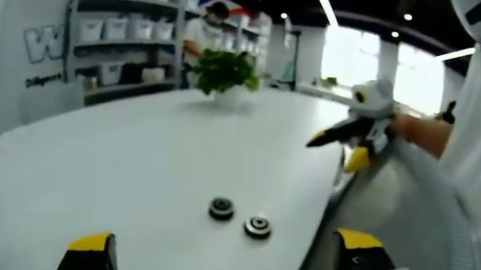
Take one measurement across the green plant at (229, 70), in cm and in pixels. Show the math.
Actual size ≈ 29.6 cm
Opposite edges: (194, 73), (254, 68)
Size in pixels = sqrt((254 - 194)^2 + (73 - 68)^2) = 60 px
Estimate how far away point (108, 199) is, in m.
0.32
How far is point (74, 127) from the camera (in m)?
0.63
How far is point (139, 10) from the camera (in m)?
2.00
